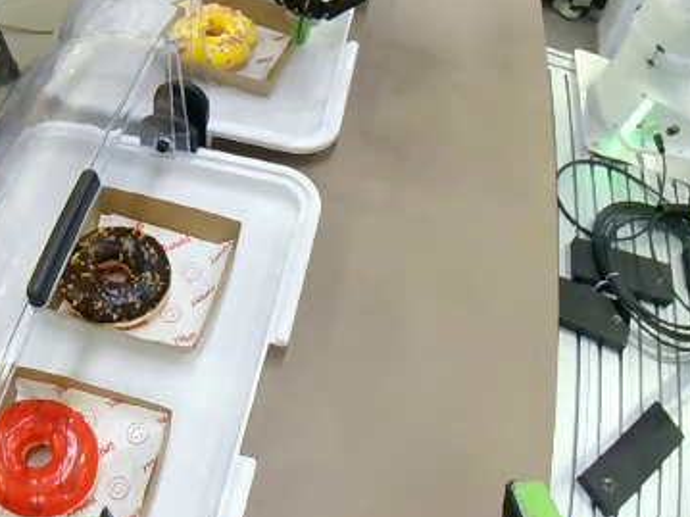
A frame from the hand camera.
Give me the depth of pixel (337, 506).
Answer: 51.8 cm
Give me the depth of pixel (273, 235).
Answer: 62.7 cm
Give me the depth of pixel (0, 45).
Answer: 181.6 cm
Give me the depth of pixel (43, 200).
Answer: 60.4 cm
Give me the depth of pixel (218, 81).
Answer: 71.4 cm
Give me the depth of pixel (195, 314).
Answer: 57.0 cm
